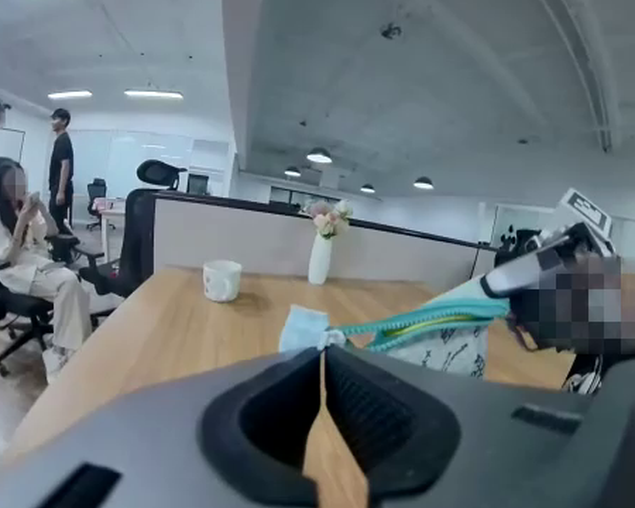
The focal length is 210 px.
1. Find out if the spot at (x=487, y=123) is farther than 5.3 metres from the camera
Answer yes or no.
No.
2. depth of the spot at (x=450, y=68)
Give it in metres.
~2.060 metres.
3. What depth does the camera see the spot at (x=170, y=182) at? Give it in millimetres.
~1094 millimetres.
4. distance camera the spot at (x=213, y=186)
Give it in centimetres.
~459.7 centimetres.
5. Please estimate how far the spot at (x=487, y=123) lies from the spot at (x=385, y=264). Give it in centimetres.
~416.7 centimetres.
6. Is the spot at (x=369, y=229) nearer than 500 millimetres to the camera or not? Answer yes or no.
No.
